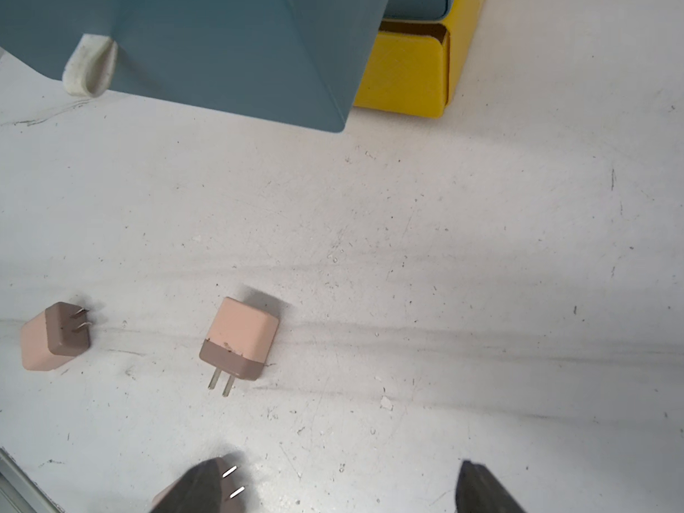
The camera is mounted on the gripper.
Answer up or down. In the frame, which way is the yellow box at (416, 60) from the pinkish-tan plug at (53, 338)?
up
Looking at this photo, which direction (right or left) should the gripper shift to line up with the pinkish-tan plug at (53, 338)?
left
Is the pinkish-tan plug at (53, 338) found to the left or right of the yellow box at (416, 60) in this wrist-cam image?
left
If the camera-carrying gripper advances 4 inches, do the fingertips stop short of the point even with the yellow box at (416, 60)? True or false?
true
Moving forward 20 inches, would the gripper's fingertips go farther than the pinkish-tan plug at (53, 338)? True or false?
true
